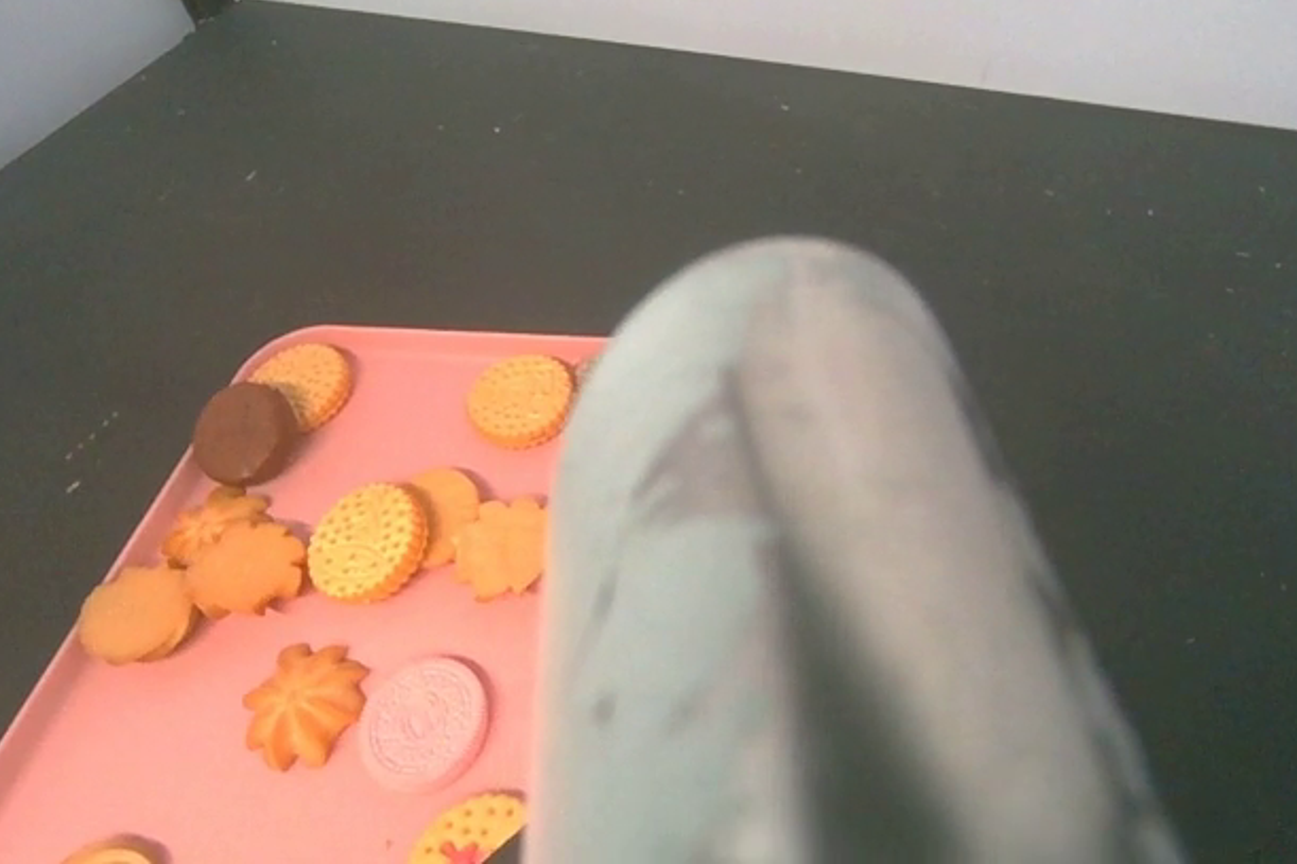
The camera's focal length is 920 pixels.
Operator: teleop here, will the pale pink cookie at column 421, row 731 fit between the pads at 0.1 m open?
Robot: yes
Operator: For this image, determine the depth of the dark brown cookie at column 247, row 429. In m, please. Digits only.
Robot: 0.383
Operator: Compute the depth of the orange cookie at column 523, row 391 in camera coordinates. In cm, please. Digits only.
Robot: 39.6
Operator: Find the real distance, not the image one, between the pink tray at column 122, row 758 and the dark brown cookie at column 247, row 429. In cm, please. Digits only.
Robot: 12.9
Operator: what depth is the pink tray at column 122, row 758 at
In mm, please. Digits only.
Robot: 317
